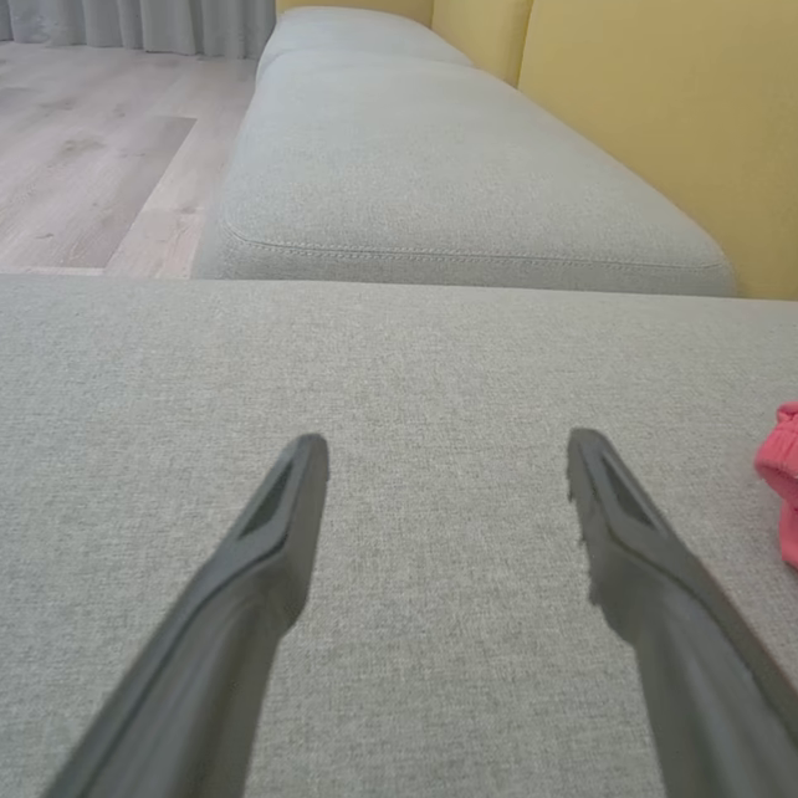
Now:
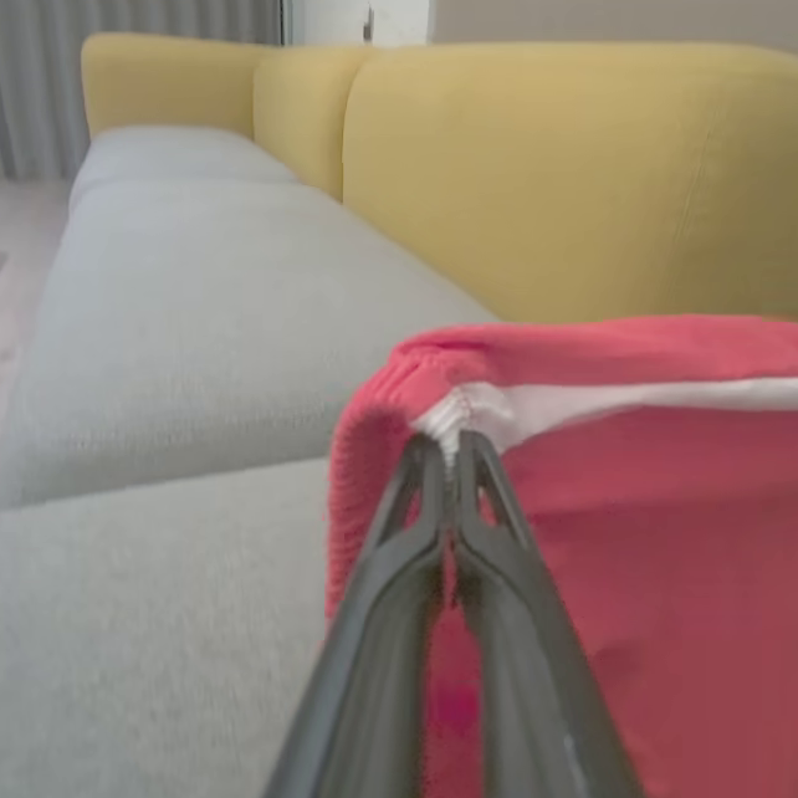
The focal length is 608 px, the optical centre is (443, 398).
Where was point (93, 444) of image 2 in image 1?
[285, 250]
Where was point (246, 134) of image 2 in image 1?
[424, 22]
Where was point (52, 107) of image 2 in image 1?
out of view
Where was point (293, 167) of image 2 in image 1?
[469, 56]
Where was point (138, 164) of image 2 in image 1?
[323, 36]
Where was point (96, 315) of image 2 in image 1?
[289, 148]
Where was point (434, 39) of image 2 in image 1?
out of view
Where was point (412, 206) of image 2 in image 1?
[594, 93]
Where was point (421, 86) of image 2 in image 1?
out of view
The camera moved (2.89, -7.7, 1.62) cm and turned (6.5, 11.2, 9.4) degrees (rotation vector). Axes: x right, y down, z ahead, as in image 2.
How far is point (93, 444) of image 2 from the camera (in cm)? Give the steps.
Match in image 1: (285, 250)
Lens distortion: small
Without the rotation = (285, 250) rotated by (-6.5, -11.2, -9.4) degrees = (136, 352)
Shift in y = 352 - 444 = -92 px
Pixels from centre = 352 - 398 = -46 px
Depth = (focal length · move down - pixels from centre · move ahead) / shift = (608 · (-7.7) - (-46) · 1.62) / (-92) = (-4681.6 - (-74.52)) / (-92) = -4607.08 / (-92) = 50.1 cm
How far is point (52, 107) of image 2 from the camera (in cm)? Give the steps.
Match in image 1: out of view, so can't triangulate
Estimated depth ≈ 298.2 cm
